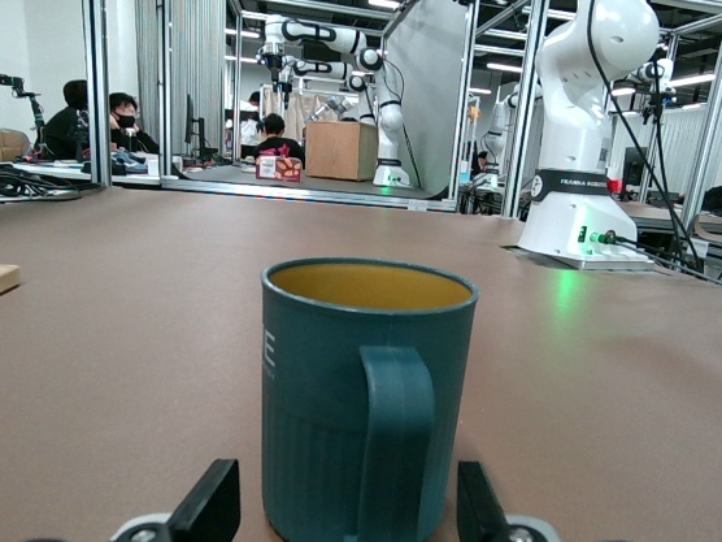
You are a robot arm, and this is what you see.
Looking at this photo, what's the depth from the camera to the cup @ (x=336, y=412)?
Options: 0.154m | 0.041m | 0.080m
0.154m
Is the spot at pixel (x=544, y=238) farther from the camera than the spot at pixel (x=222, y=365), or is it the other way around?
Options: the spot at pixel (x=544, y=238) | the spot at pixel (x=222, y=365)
the spot at pixel (x=544, y=238)
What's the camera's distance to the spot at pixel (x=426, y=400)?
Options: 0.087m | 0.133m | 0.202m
0.133m
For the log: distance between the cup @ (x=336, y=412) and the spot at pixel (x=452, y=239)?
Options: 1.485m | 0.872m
0.872m
